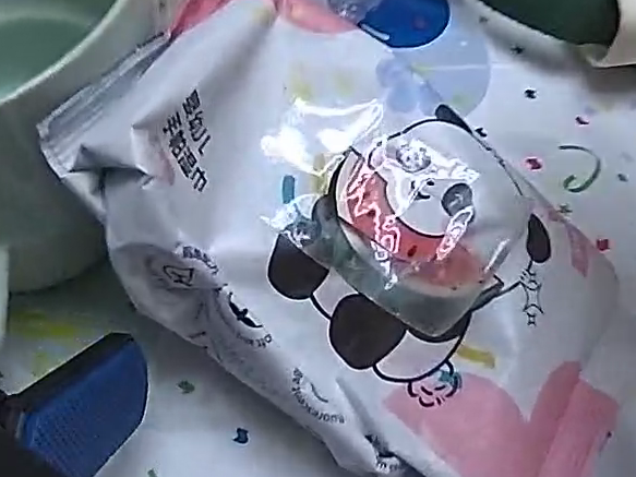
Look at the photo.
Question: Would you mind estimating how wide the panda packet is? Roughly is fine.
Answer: 68 mm

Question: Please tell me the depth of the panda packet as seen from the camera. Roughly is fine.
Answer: 158 mm

